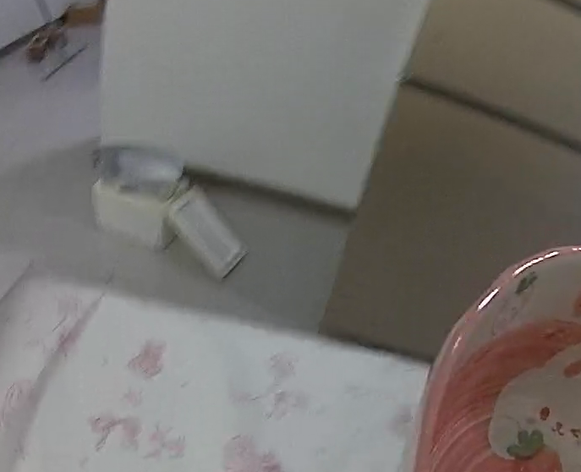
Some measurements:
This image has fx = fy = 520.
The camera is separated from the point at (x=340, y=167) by 161.1 cm.
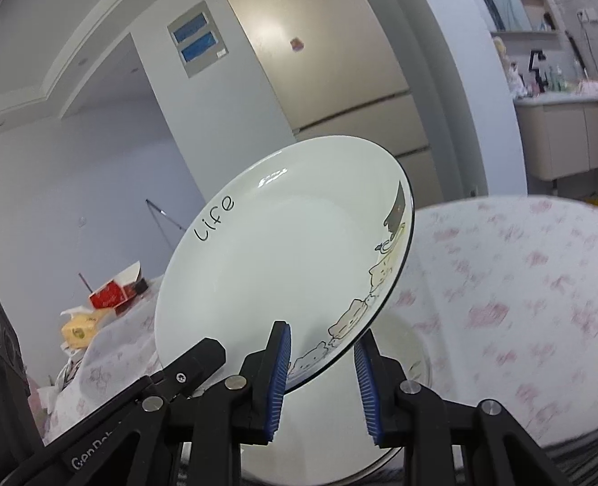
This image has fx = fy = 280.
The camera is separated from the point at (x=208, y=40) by 136.9 cm.
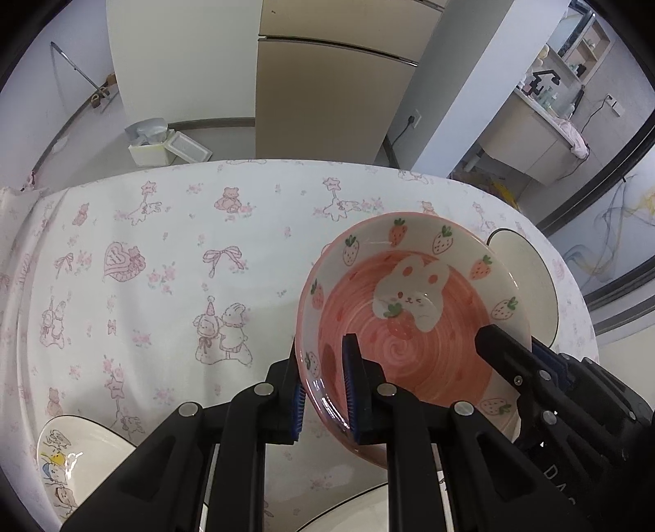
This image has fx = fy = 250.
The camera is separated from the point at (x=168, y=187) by 20.0 cm.
